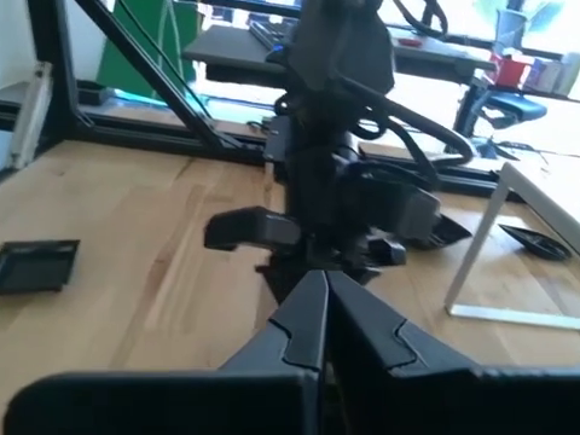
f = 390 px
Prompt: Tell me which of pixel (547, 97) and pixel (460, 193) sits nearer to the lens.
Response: pixel (460, 193)

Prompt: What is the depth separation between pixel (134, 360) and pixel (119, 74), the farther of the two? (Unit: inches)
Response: 110.2

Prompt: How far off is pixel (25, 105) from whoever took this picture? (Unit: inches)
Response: 20.2

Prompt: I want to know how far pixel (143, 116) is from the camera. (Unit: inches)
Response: 26.3

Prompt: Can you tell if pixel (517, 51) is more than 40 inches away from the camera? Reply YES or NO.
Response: YES

